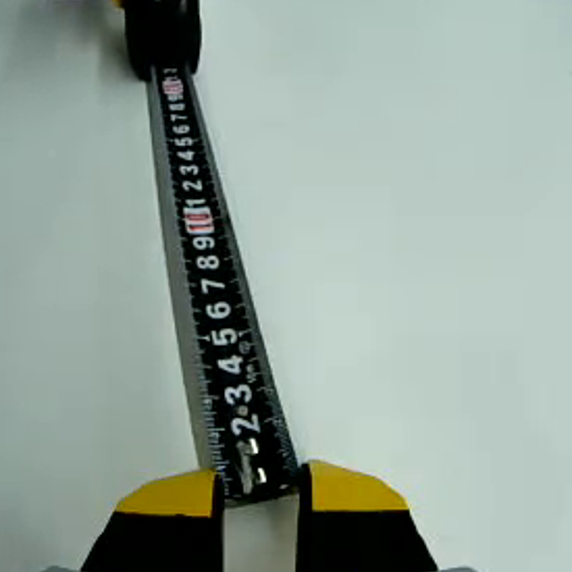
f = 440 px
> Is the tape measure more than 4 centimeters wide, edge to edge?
nope
